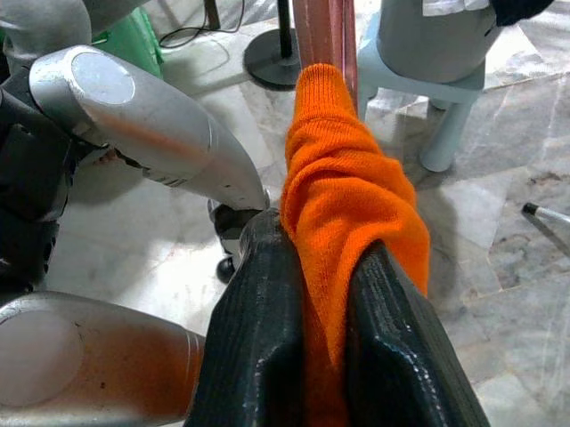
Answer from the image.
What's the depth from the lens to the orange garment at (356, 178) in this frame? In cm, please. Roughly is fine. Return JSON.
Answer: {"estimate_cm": 8}
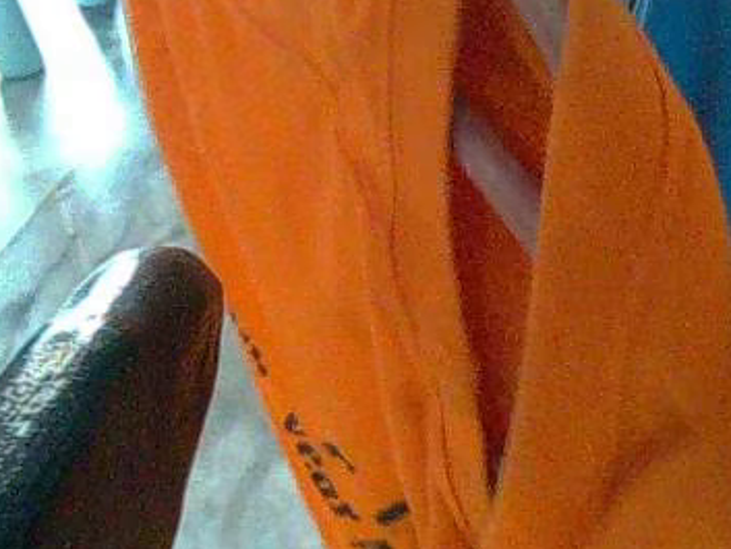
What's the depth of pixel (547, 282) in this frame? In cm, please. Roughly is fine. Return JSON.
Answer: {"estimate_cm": 9}
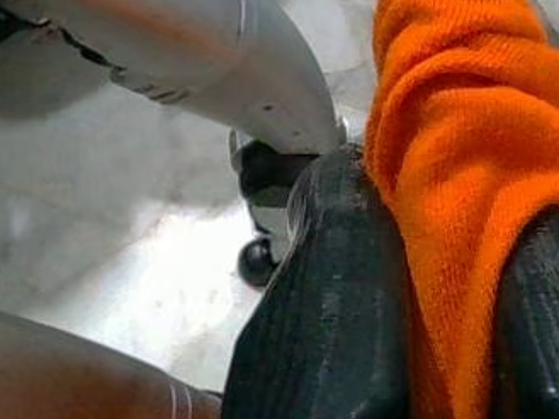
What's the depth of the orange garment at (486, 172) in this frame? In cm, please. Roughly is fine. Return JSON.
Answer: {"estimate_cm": 7}
